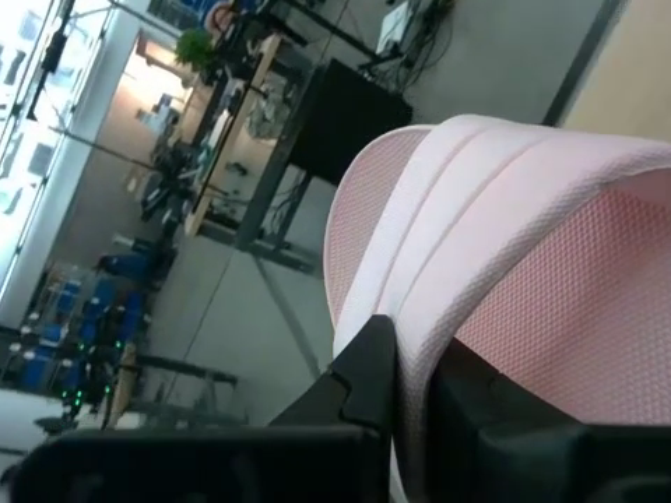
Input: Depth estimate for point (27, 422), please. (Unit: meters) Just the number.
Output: 3.32
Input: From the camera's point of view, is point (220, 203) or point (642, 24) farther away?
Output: point (220, 203)
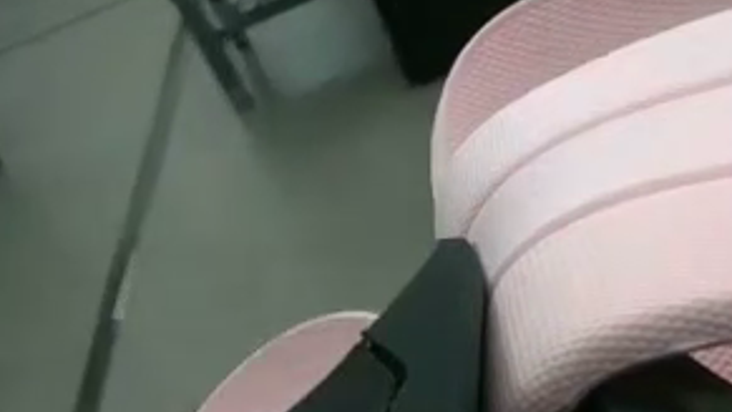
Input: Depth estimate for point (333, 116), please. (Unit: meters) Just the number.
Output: 2.58
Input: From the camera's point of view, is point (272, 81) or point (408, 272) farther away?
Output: point (272, 81)
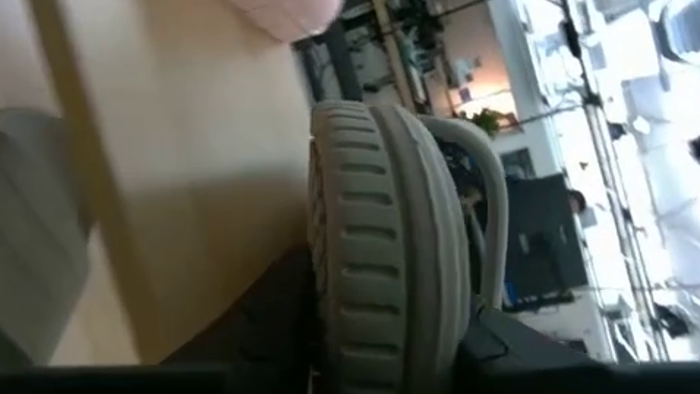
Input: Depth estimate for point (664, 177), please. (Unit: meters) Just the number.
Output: 3.87
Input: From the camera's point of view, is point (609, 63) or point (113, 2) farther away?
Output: point (609, 63)
